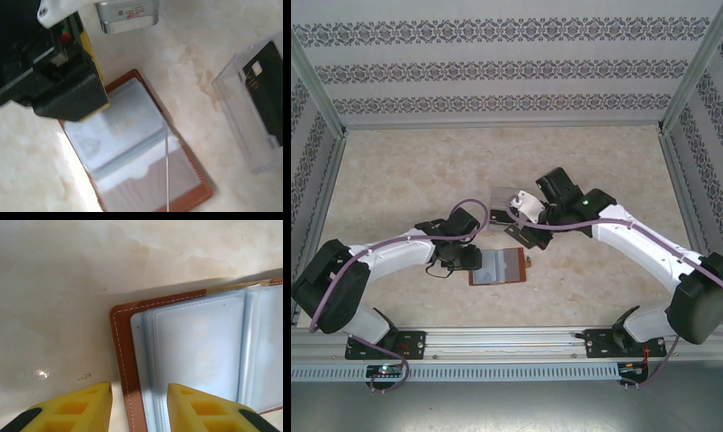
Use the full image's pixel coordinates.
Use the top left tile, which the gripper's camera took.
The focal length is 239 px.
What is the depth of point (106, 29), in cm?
16.4
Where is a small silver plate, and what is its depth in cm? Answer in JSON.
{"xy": [128, 14], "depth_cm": 15.7}
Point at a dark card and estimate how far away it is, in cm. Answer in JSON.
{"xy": [279, 96], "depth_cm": 20.5}
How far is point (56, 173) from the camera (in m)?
0.260
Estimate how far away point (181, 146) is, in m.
0.240
